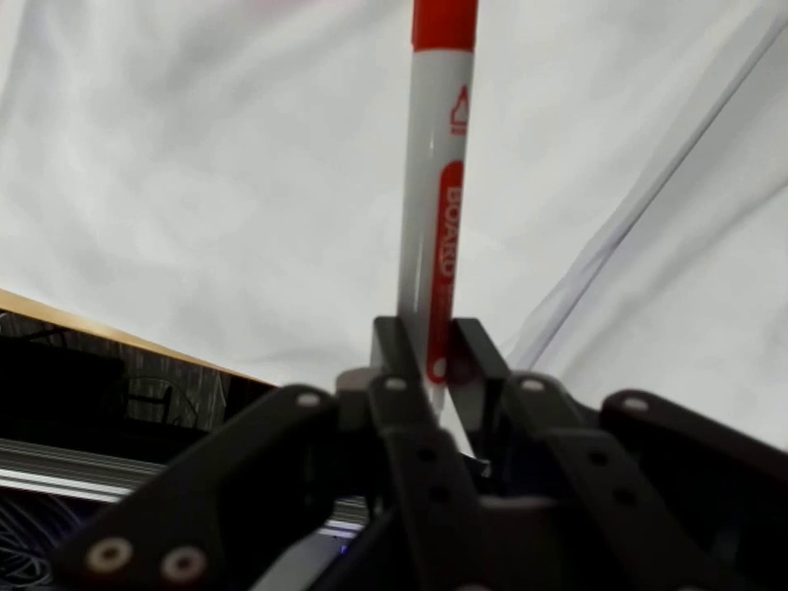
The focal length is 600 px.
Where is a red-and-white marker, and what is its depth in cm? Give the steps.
Pixel: (434, 198)
Endpoints: (404, 191), (461, 195)
Apparent size = sqrt((461 - 404)^2 + (195 - 191)^2) = 57 px
True size ≈ 1.4 cm
Distance from the camera = focal length * true size / apparent size = 600 * 1.4 / 57 = 14.7 cm
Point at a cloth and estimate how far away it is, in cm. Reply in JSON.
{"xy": [193, 204], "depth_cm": 29.0}
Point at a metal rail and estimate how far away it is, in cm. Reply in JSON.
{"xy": [35, 483], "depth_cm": 45.5}
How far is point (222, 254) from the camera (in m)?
0.311
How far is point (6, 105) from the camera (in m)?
0.255
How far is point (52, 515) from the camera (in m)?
0.497
